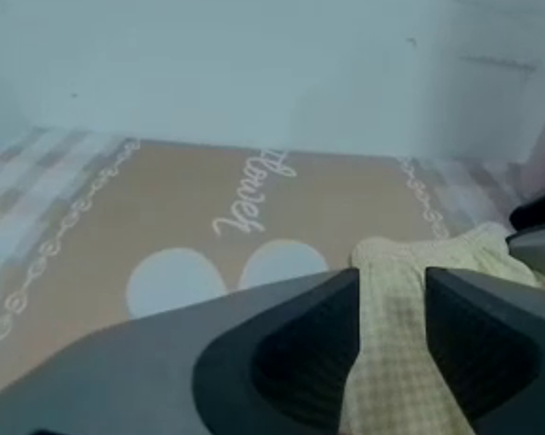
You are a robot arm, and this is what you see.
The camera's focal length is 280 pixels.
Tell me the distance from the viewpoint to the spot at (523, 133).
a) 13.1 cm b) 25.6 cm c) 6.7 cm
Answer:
b
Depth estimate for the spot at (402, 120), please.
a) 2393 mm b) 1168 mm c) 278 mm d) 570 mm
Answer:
c
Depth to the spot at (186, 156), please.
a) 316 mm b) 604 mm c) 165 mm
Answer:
a
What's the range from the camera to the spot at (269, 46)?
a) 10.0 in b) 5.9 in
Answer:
a
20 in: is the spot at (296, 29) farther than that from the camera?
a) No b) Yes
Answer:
a
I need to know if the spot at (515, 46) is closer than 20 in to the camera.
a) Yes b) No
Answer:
a
